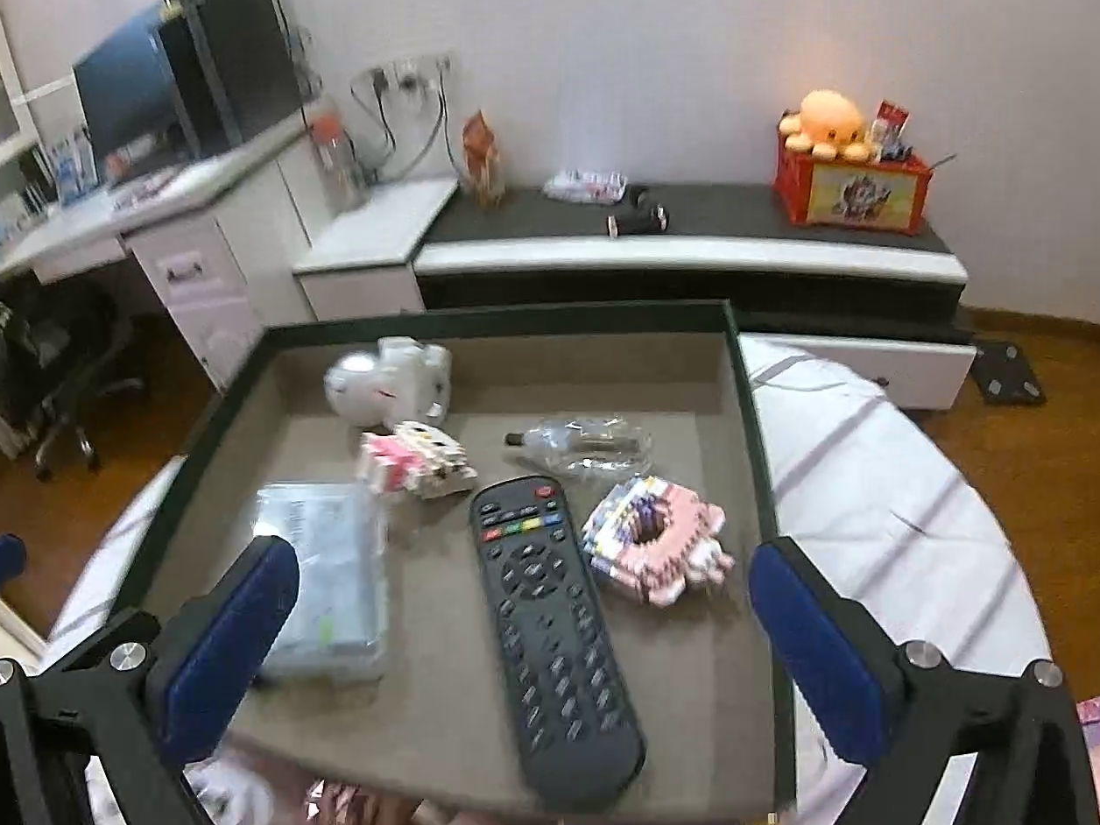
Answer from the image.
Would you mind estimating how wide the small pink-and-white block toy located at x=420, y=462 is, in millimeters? 52
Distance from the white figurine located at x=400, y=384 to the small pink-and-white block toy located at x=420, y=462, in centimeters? 4.8
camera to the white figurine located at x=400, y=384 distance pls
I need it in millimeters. 273
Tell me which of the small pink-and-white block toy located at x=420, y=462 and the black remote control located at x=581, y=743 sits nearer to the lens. black remote control
